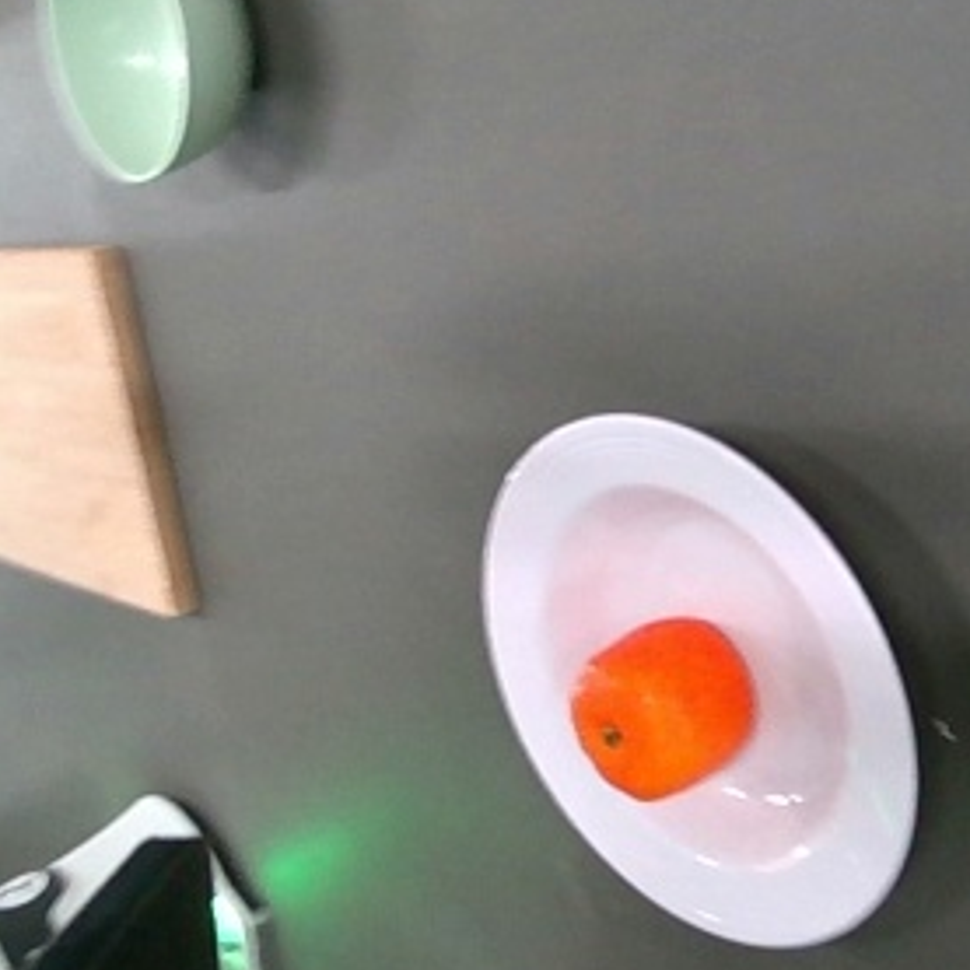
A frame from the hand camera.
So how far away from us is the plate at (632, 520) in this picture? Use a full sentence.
The plate at (632, 520) lies at roughly 21.4 in from the camera.

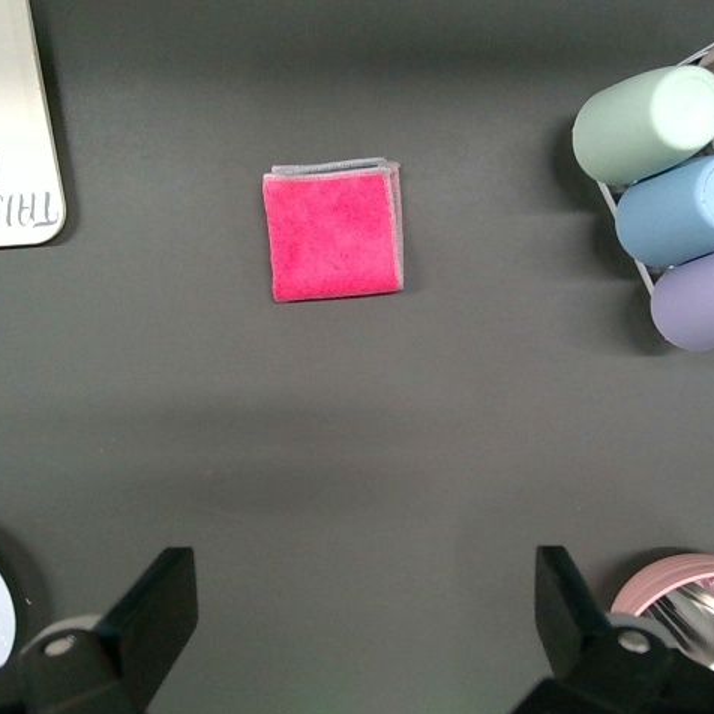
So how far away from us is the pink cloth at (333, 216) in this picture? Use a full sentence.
The pink cloth at (333, 216) lies at roughly 20.7 in from the camera.

